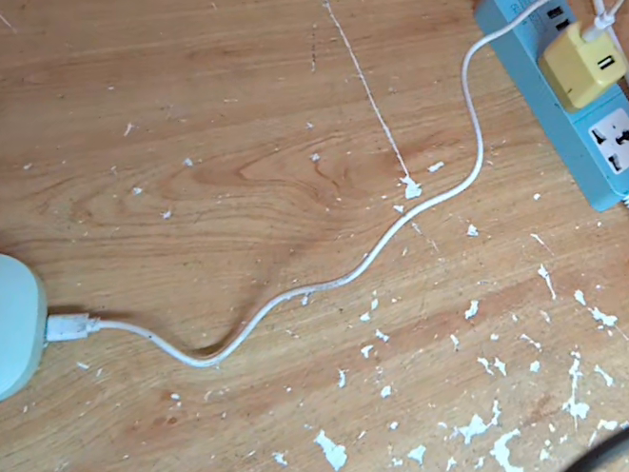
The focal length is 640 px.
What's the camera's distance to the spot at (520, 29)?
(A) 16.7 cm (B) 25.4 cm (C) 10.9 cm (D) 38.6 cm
D
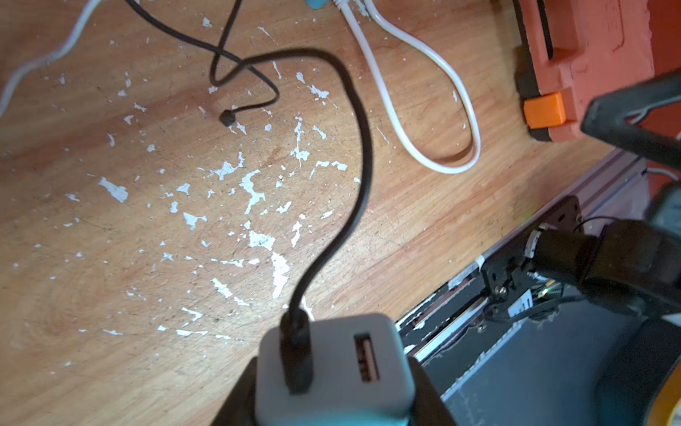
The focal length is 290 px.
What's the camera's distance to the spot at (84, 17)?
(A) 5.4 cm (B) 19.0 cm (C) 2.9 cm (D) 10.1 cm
B
